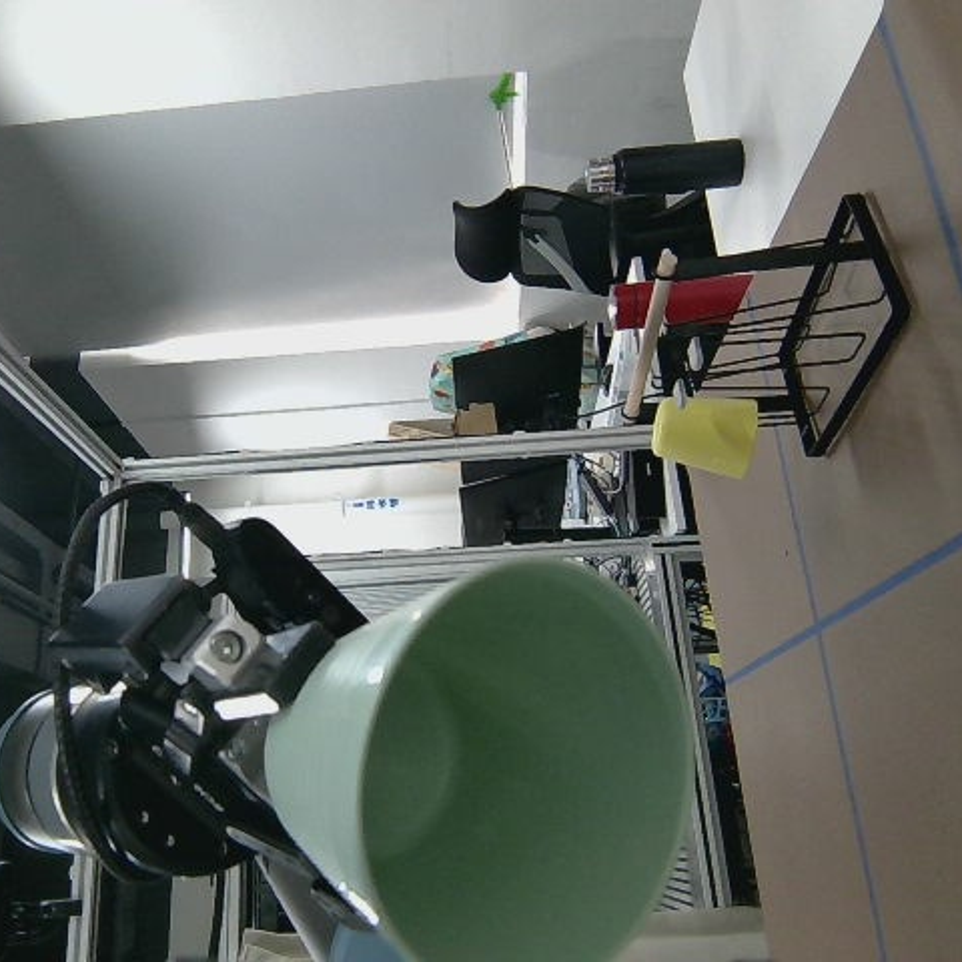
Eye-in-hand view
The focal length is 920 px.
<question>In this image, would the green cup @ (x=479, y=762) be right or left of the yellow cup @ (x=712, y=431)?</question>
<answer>Left</answer>
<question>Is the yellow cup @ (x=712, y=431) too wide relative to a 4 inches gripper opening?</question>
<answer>No</answer>
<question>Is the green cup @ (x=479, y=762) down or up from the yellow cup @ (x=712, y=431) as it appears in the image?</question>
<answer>Down</answer>
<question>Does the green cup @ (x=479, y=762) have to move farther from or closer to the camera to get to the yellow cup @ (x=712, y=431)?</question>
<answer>Farther</answer>
